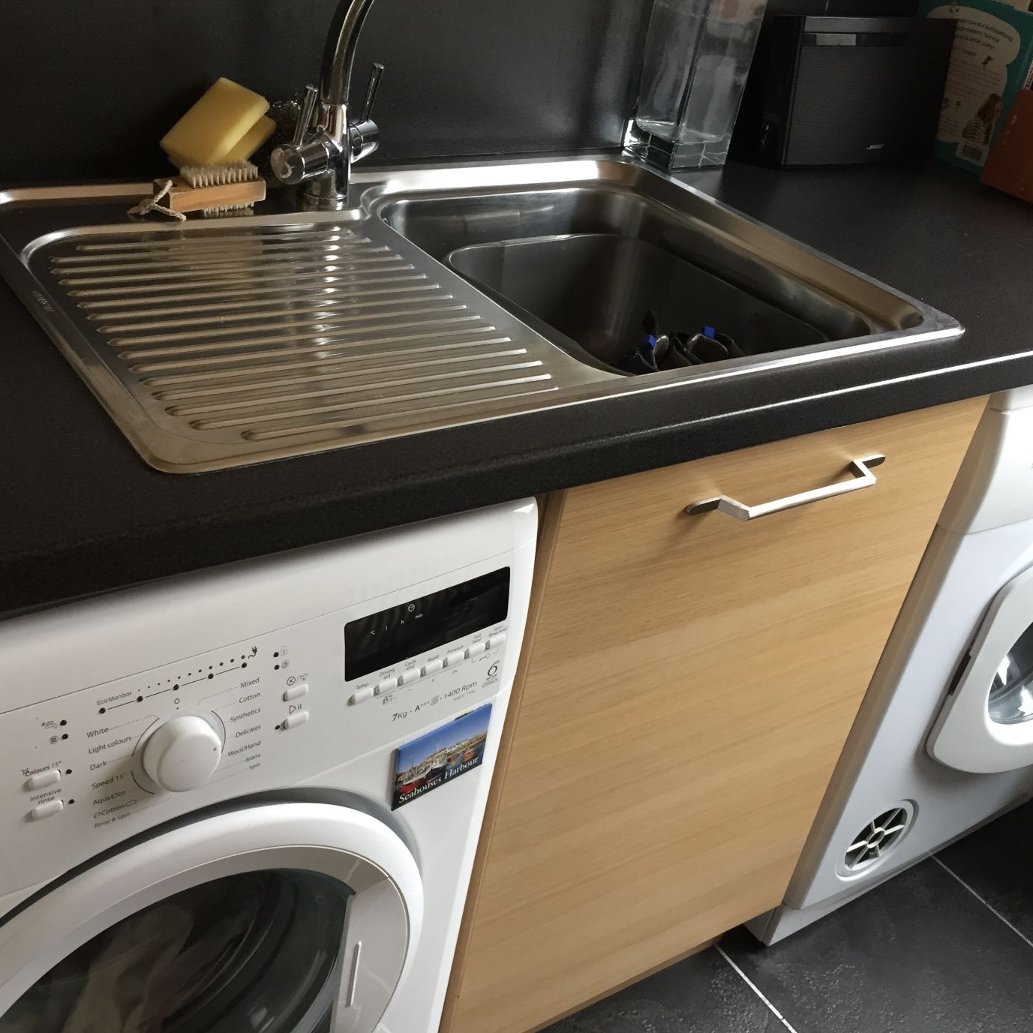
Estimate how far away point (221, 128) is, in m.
1.100
